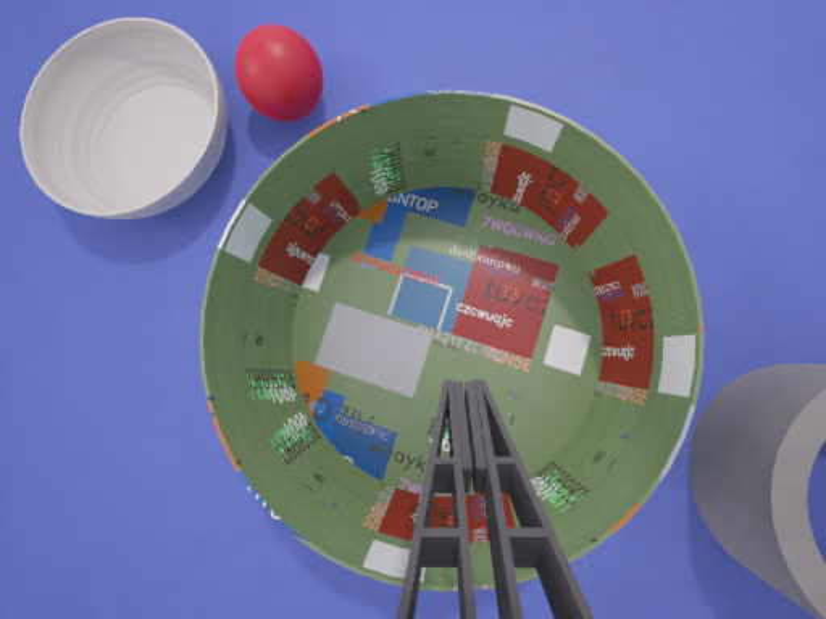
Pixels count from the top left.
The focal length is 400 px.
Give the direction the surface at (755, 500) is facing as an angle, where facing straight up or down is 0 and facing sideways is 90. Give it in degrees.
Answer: 90
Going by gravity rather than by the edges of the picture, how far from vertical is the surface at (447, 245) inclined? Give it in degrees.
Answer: 90
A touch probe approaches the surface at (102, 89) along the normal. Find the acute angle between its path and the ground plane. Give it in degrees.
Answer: 41
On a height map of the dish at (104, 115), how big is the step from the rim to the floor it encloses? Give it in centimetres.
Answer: 2.8
